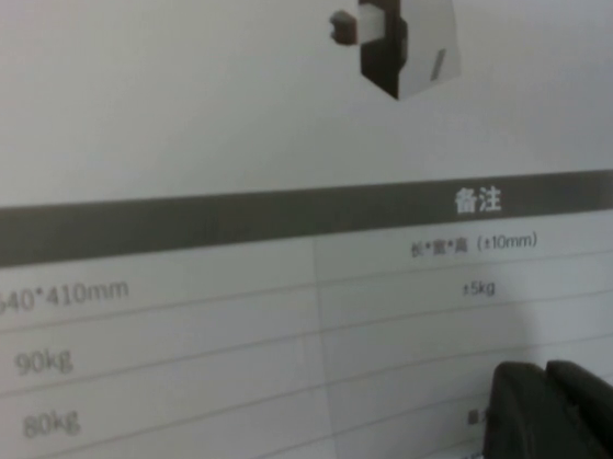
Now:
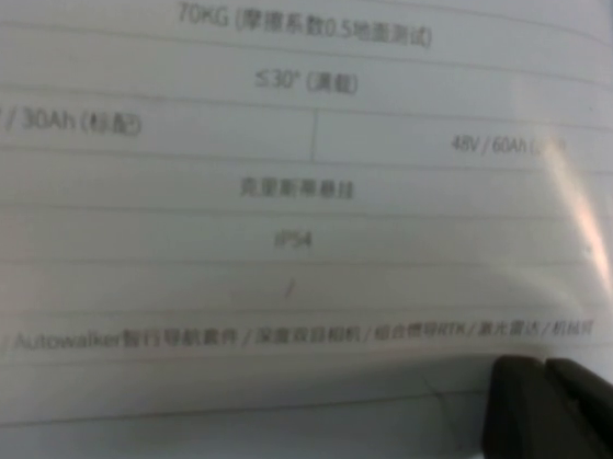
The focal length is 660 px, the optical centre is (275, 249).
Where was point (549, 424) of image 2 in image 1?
on the gripper
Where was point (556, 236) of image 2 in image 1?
out of view
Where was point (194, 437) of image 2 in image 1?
out of view
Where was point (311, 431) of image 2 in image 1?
out of view
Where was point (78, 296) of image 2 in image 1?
out of view
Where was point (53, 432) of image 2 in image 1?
out of view
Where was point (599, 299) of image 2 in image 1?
out of view
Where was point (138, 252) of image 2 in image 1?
out of view
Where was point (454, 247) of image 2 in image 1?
out of view
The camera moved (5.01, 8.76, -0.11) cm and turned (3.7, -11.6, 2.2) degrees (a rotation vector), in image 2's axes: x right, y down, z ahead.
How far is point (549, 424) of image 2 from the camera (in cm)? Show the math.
Same point in image 1: it moves with the camera, so can't triangulate
Depth by eye ≈ 8.9 cm
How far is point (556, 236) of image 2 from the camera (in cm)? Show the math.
Same point in image 1: out of view, so can't triangulate
Depth by eye ≈ 12.1 cm
